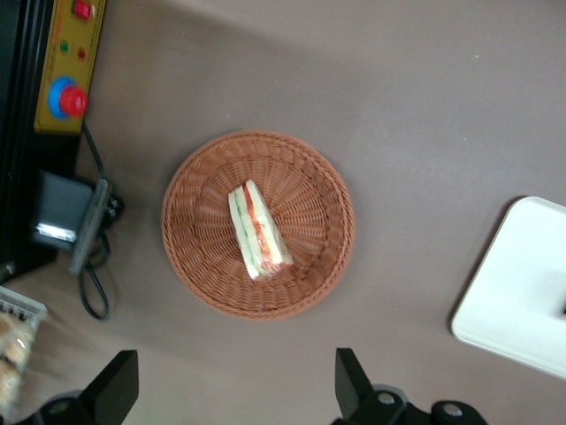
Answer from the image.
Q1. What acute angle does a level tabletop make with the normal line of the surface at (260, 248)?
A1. Around 51 deg.

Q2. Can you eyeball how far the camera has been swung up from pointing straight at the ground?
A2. Around 11 deg.

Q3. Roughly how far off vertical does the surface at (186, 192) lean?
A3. Around 34 deg.

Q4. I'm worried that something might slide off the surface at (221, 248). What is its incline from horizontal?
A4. Around 3 deg.

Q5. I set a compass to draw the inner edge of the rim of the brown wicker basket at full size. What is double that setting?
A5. Around 10.8 inches.

